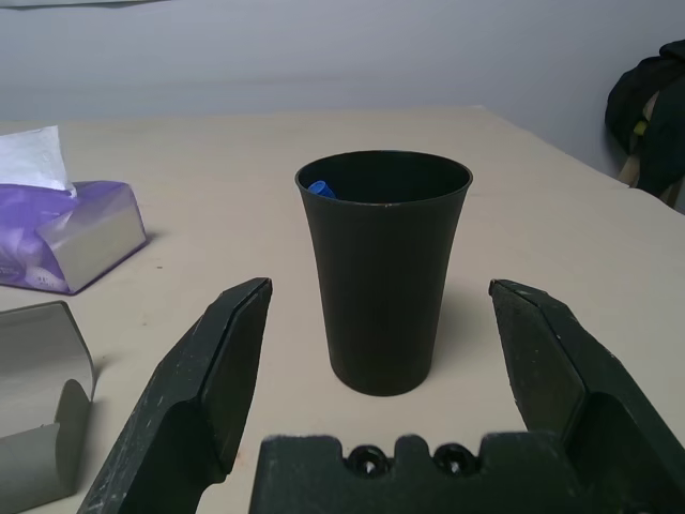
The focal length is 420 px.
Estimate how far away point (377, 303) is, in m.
0.198
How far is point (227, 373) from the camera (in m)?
0.089
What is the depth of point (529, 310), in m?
0.101
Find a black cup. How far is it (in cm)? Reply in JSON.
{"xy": [383, 235], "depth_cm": 17.5}
